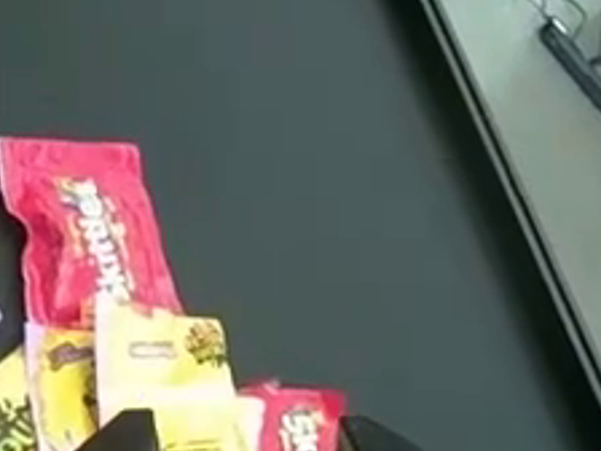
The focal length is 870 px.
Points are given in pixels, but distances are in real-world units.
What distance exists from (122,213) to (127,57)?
92 mm

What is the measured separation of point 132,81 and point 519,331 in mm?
257

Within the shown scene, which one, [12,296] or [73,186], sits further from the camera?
[73,186]

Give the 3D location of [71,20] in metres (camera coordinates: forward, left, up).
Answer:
(0.413, 0.110, 0.098)

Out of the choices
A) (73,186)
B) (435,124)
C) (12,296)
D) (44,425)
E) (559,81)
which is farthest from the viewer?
(559,81)

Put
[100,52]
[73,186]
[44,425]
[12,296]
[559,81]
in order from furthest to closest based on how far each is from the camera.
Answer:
[559,81]
[100,52]
[73,186]
[12,296]
[44,425]

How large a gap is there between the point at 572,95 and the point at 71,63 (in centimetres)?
222.6

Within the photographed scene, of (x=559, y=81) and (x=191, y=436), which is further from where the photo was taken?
(x=559, y=81)

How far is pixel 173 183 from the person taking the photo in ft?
1.334

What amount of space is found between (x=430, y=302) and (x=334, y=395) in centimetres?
9.9

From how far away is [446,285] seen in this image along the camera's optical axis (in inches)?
19.28

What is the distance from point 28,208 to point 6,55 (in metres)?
0.082

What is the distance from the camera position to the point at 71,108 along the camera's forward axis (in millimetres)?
390

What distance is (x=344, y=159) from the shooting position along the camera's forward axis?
486 mm

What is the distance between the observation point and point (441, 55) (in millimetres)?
558

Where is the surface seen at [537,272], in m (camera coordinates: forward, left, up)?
(0.521, -0.133, -0.028)

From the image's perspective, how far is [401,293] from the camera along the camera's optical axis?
0.466 m

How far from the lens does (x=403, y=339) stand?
45.2cm

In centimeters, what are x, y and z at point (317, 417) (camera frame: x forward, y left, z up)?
(38.5, -0.7, -8.5)

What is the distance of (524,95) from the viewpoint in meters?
2.316

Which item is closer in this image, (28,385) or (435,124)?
(28,385)

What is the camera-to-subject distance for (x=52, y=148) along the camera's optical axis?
0.364 m

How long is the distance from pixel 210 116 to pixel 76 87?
0.239ft
